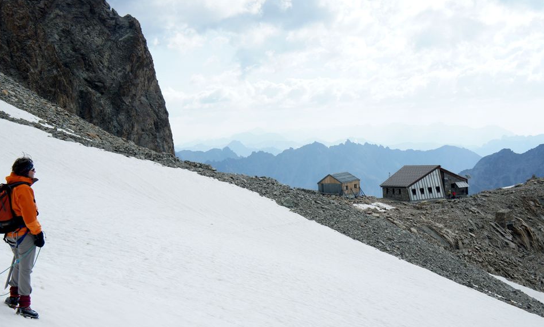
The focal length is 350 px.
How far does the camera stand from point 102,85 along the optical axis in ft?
152

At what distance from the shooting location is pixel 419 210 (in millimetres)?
36877

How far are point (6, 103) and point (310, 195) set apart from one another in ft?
80.9

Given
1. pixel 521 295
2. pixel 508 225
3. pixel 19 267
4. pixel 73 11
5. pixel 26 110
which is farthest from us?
pixel 73 11

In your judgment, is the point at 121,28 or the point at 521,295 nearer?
the point at 521,295

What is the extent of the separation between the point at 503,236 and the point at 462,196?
18.4 metres

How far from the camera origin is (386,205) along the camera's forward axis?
38510 mm

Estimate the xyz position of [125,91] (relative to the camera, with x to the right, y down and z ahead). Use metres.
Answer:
(-20.43, -10.05, 48.25)

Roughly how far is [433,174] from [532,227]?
14.0 m

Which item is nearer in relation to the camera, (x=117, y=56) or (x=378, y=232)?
(x=378, y=232)

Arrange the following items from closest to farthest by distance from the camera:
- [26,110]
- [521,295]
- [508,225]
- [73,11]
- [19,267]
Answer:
1. [19,267]
2. [521,295]
3. [26,110]
4. [508,225]
5. [73,11]

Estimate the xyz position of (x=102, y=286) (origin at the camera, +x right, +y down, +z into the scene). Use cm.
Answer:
(-393, 286, 801)

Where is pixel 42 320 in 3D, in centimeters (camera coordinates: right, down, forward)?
(-378, 258, 564)

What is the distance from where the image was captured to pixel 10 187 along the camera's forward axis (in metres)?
5.66

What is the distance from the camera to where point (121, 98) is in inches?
1883

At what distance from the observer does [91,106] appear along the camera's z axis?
147ft

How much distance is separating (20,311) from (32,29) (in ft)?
160

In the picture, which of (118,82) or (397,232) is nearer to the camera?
(397,232)

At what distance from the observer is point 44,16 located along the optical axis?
4474 centimetres

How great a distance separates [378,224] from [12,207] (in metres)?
24.5

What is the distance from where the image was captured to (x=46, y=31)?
145 ft

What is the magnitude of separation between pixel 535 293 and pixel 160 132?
47.9 meters

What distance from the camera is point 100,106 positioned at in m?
45.5
